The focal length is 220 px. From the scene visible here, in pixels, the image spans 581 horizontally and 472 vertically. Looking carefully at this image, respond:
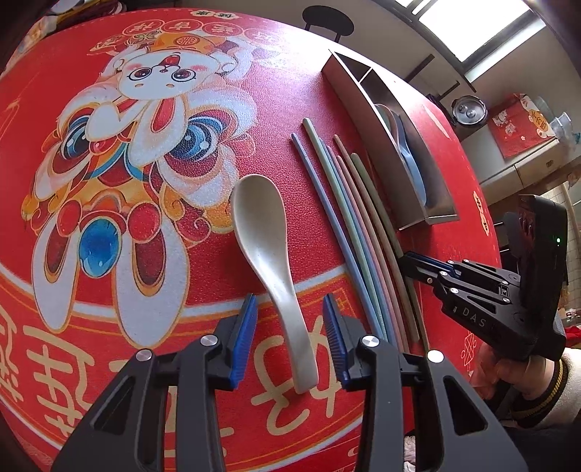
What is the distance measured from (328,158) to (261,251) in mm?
117

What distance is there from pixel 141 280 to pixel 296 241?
110 millimetres

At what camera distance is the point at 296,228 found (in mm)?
167

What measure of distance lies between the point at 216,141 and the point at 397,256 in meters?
0.194

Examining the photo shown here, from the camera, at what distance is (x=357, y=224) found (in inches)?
7.33

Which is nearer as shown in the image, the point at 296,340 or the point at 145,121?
the point at 296,340

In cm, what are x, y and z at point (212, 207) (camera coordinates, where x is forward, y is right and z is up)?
(14.6, -5.2, 2.3)

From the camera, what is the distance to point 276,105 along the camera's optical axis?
203mm

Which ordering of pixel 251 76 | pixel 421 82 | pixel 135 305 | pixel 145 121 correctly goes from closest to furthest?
pixel 135 305, pixel 145 121, pixel 251 76, pixel 421 82

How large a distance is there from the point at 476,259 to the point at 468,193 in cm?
16.6

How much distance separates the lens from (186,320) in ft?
0.390

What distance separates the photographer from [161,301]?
0.116 meters

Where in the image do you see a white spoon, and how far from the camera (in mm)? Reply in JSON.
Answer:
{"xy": [265, 232], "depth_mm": 142}

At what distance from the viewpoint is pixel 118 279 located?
10.7cm

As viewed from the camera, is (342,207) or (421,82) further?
(421,82)

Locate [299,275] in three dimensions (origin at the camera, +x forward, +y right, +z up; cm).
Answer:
(15.6, 0.8, -2.4)

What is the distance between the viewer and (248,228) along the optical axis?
0.448 ft

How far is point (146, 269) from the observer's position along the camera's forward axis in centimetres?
11.7
